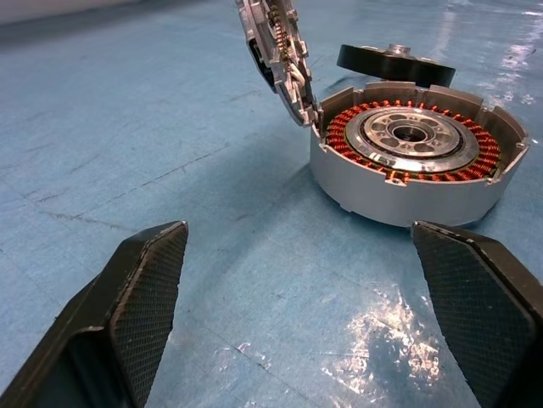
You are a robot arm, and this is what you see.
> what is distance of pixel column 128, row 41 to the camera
Around 39.1 centimeters.
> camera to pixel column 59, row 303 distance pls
It's roughly 12.2 centimeters from the lens.
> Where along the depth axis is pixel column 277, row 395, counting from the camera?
Maybe 9.7 centimeters.
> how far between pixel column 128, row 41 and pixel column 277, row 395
That's roughly 42.2 centimeters.
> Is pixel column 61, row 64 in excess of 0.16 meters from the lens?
Yes
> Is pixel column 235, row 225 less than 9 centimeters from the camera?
No
